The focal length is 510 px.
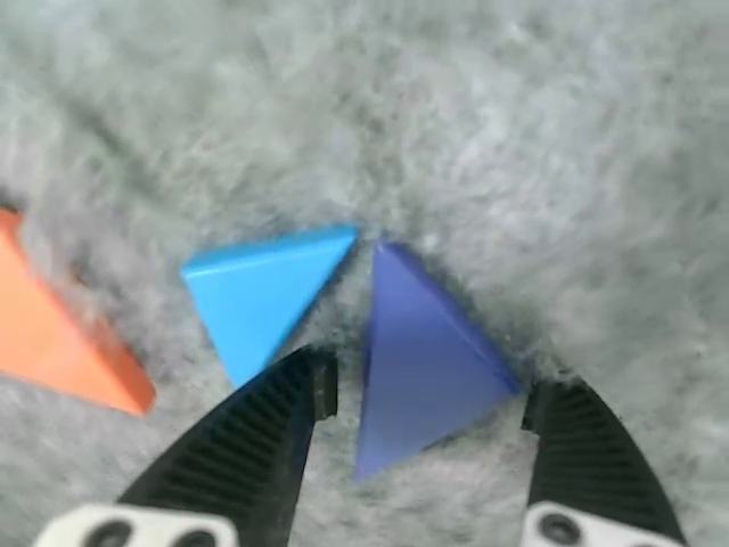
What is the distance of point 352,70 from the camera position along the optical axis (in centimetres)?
8.7

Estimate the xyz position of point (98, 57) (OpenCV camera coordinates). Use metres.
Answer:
(-0.048, -0.038, 0.090)

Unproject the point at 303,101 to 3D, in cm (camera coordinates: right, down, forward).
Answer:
(-1.3, -3.0, 9.0)

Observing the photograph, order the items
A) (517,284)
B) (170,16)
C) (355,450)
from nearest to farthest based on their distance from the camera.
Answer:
(170,16), (517,284), (355,450)

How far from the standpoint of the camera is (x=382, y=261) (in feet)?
0.33

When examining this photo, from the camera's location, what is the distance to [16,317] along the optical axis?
0.340 ft

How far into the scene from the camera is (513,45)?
3.29 inches

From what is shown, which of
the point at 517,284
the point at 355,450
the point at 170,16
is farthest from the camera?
the point at 355,450

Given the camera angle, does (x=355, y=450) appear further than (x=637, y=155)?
Yes

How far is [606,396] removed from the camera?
0.388 ft

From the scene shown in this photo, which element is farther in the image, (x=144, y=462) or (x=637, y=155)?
(x=144, y=462)

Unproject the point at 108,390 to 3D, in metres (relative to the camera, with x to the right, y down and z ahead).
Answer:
(-0.058, 0.025, 0.112)

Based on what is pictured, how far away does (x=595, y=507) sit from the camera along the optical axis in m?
0.08

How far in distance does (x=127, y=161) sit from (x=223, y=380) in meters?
0.05

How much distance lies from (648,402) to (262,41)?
4.35 inches

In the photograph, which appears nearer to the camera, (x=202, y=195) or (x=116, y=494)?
(x=202, y=195)

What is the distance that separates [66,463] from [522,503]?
0.12 metres

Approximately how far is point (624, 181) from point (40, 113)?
108 mm

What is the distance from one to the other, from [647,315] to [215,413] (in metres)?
0.09

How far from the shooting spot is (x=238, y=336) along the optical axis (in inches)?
4.18

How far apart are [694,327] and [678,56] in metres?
0.06

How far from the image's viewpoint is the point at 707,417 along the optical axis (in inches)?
4.65

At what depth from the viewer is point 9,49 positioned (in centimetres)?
8.9
